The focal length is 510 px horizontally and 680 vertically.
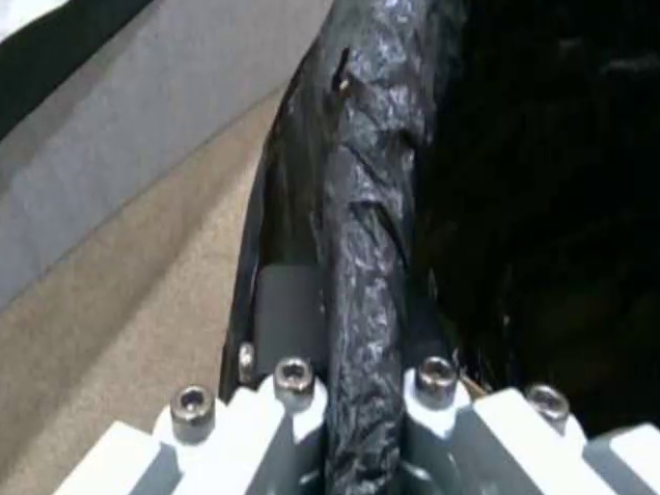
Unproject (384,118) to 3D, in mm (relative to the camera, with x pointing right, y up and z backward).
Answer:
(11, 20, -107)

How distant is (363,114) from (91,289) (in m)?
0.476

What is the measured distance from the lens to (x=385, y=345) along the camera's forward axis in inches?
3.66

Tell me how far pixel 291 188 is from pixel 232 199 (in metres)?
0.462

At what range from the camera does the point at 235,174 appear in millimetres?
592

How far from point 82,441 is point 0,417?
0.263ft

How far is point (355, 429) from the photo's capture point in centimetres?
8.8

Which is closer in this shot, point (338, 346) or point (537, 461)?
point (537, 461)

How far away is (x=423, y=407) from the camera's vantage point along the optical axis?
3.67 inches

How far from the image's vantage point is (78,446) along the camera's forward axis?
436 millimetres

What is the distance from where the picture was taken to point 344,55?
0.112 meters

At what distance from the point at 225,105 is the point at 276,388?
1.750 ft

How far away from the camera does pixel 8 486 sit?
41.3 cm

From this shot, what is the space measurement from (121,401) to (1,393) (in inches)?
4.46

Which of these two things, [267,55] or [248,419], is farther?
[267,55]

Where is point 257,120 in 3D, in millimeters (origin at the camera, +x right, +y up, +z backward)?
(-92, 120, -635)

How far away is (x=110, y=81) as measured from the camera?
0.443 m

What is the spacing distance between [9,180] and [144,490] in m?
0.420

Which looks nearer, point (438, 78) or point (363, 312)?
point (363, 312)

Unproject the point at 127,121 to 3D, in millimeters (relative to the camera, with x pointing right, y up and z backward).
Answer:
(-200, 93, -485)

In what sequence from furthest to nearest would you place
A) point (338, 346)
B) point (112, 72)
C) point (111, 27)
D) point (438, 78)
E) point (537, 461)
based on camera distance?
1. point (112, 72)
2. point (111, 27)
3. point (438, 78)
4. point (338, 346)
5. point (537, 461)

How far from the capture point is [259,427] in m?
0.081

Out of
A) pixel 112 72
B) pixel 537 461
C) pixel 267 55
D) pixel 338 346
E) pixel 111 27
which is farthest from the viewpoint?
pixel 267 55
